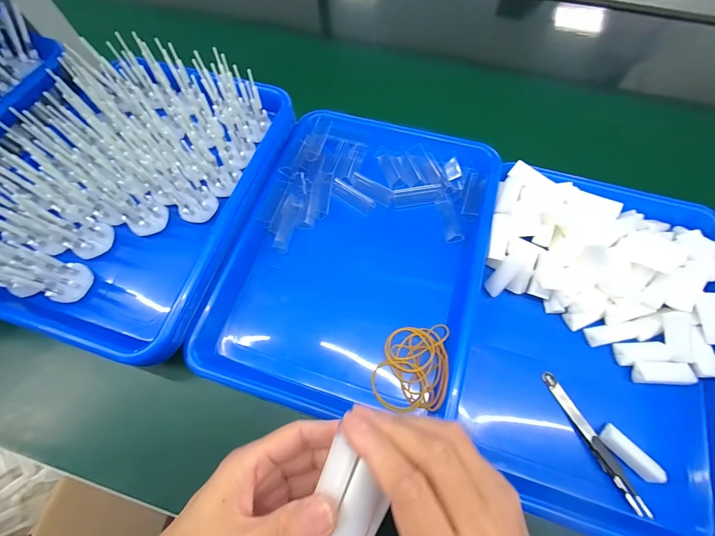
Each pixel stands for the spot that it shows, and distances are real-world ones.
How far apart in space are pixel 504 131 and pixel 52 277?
4.416 ft

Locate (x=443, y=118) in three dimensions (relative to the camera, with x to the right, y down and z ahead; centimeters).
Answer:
(33.7, -58.9, 125.1)

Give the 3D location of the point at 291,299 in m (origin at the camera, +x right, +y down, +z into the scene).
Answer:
(-0.071, 0.034, 0.341)

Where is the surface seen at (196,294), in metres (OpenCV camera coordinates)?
(-0.152, 0.025, 0.299)

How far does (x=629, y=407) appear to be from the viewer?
11.73 inches

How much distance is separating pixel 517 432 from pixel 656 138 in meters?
1.090

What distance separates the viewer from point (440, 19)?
50.46 inches

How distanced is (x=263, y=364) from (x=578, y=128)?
1.274m

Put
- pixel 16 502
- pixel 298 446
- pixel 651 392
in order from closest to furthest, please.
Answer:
pixel 298 446
pixel 651 392
pixel 16 502

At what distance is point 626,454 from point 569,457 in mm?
42

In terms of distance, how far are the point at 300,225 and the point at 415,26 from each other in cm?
141.4

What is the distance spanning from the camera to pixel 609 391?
302 mm

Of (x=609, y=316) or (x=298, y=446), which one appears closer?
(x=298, y=446)

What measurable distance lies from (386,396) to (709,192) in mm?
1083

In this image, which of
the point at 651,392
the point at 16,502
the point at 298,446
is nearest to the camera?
the point at 298,446

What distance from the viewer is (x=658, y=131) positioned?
90.8cm

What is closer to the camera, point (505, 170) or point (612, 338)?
point (612, 338)

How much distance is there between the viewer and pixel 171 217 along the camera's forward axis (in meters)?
0.342

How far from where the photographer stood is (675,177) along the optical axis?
0.897 meters

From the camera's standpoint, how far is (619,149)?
1.009 metres

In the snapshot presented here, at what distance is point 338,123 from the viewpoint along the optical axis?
15.42 inches

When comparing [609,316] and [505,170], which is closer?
[609,316]

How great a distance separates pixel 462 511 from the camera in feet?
0.485
